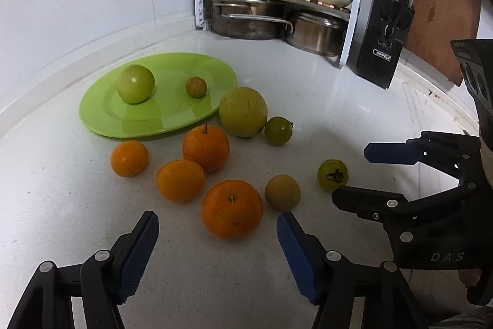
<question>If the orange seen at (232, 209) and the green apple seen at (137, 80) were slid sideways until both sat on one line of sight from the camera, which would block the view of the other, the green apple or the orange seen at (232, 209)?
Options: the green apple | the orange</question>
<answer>the orange</answer>
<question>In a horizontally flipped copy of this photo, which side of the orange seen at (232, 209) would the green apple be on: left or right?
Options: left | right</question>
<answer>right</answer>
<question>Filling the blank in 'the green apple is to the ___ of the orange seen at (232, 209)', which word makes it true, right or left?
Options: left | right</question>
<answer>left</answer>
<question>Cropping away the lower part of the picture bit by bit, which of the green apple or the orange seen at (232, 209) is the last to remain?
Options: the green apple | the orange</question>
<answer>the green apple</answer>
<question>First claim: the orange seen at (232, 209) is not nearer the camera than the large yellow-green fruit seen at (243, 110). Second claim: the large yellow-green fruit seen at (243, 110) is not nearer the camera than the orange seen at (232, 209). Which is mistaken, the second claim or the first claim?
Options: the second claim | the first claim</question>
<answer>the first claim</answer>
